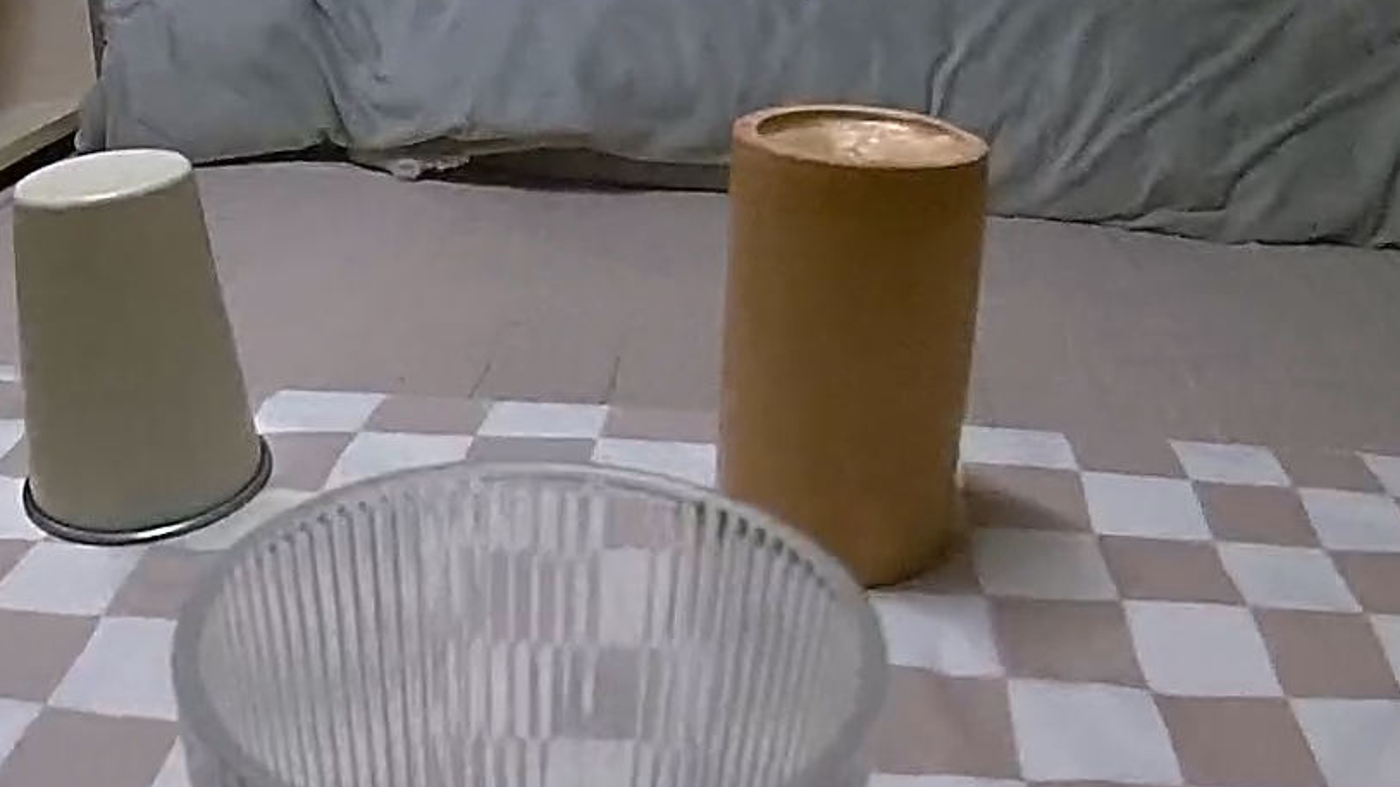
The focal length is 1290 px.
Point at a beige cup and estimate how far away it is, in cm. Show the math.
Location: (131, 369)
Edges: (133, 150), (149, 540)
Apparent size = √((149 − 133)² + (540 − 150)²) = 390 px
Actual size ≈ 12.0 cm
Distance = focal length × actual size / apparent size = 1290 × 12.0 / 390 = 39.7 cm
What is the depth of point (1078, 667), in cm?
31.3
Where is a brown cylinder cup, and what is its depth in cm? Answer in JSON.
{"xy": [858, 214], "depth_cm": 30.3}
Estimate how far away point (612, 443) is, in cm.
42.3
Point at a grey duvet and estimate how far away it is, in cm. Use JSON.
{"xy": [1194, 28], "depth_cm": 89.5}
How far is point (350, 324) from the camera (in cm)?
71.6
